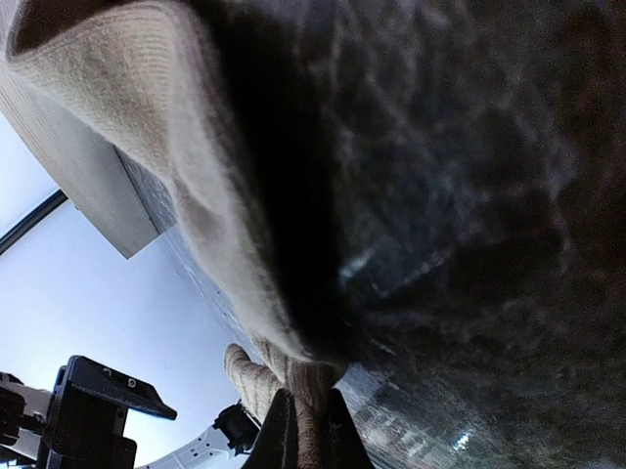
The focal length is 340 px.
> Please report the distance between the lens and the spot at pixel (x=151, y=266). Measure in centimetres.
roughly 82.4 cm
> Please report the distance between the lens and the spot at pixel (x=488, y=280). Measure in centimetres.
roughly 2.9 cm
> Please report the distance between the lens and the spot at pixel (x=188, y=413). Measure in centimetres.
roughly 73.6 cm
